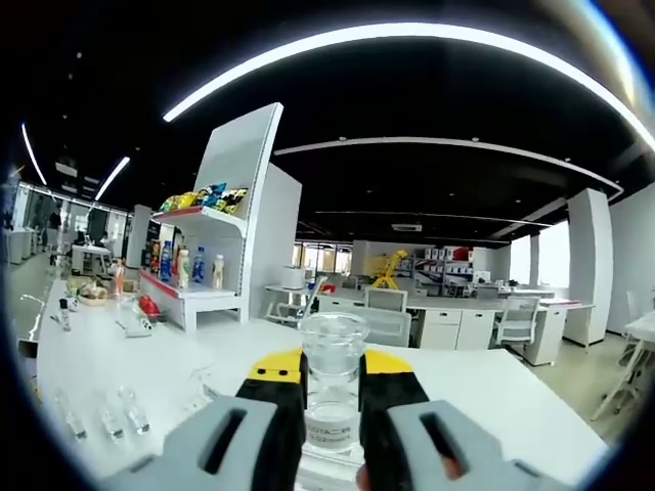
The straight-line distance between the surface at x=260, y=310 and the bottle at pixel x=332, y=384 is 304 centimeters.
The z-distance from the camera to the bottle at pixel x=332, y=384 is 10 centimeters.
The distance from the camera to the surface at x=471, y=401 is 38 centimeters.
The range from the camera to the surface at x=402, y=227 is 527 centimeters.
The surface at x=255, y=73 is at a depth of 125 centimeters.
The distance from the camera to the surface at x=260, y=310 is 282 centimeters.
